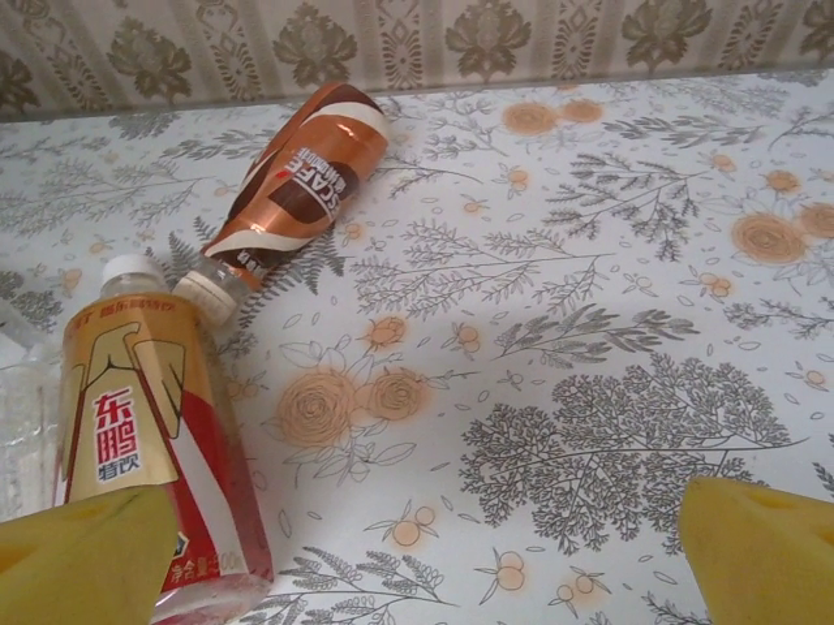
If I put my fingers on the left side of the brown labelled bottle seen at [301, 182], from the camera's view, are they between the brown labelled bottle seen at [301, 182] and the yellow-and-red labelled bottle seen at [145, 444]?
Yes

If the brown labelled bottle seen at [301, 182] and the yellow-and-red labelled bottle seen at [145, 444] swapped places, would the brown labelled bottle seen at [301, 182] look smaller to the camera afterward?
No

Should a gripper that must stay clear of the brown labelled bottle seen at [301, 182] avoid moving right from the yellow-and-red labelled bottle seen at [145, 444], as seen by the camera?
Yes

